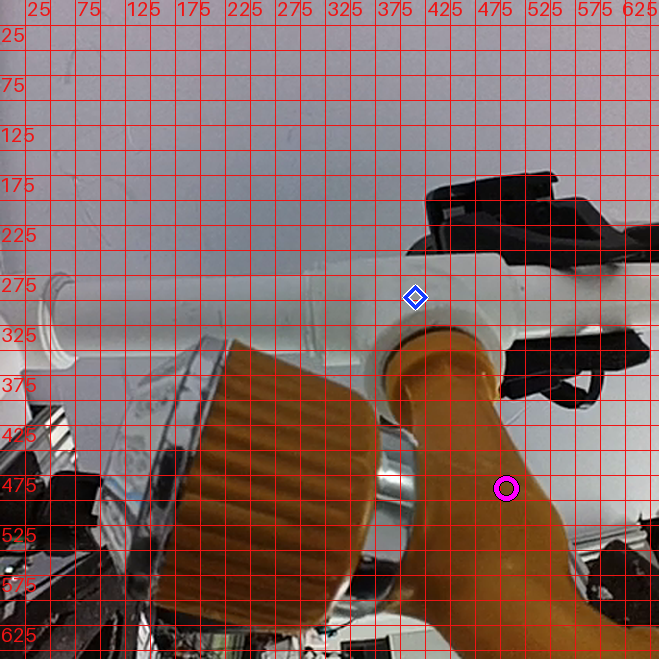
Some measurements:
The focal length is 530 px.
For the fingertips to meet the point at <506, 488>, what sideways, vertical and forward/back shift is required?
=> 2.2 cm to the right, 2.5 cm up, 0.1 cm back
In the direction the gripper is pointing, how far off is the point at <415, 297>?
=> 6.1 cm
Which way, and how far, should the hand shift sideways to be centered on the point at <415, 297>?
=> 1.1 cm to the right
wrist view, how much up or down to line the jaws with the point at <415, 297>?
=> 3.1 cm up
